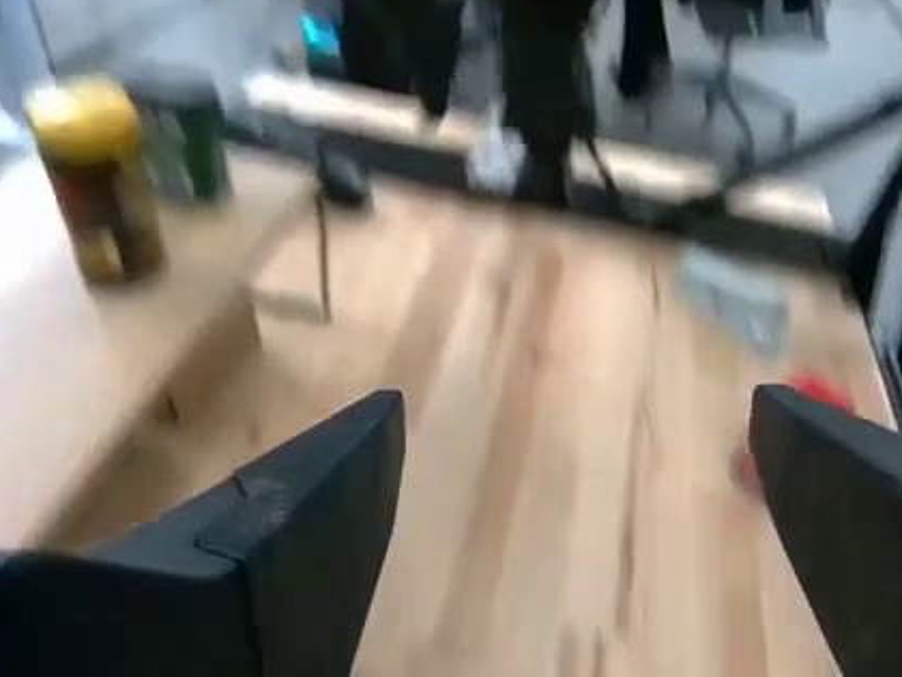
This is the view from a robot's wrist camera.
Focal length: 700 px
Question: Teleop check — nudging the hand 14 cm forward, would it still be short of the yellow jar at 80,110?
Answer: yes

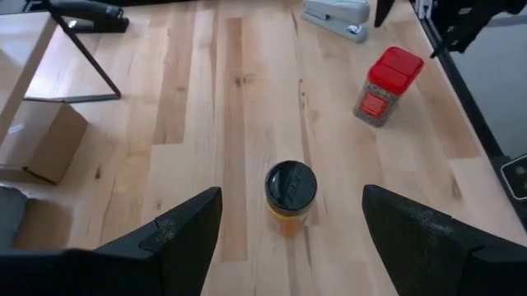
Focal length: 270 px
Question: Teleop check — nudging the hand 20 cm forward, would it still be short of the amber jar at 290,179?
Answer: no

